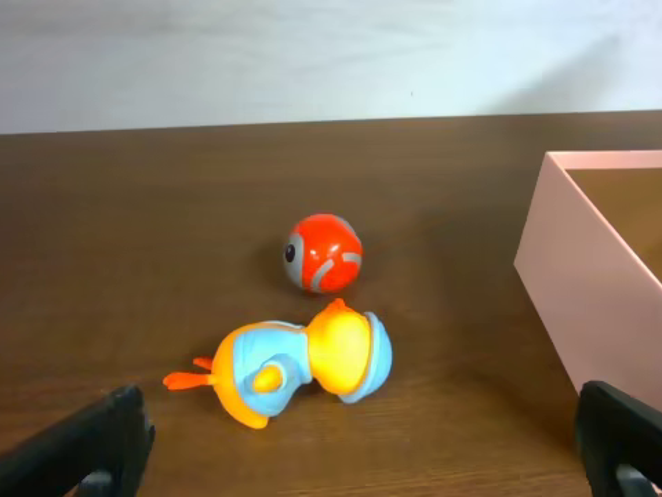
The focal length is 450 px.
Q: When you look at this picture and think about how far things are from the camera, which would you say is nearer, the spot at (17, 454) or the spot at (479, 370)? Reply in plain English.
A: The spot at (17, 454) is nearer the lens.
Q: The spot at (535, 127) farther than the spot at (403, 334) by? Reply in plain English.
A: About 26cm.
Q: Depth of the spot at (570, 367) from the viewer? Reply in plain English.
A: I'd estimate 27cm.
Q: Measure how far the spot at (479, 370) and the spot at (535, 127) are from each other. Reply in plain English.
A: Roughly 42cm in a straight line.
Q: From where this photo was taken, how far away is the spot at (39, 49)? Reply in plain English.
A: 56cm, roughly.
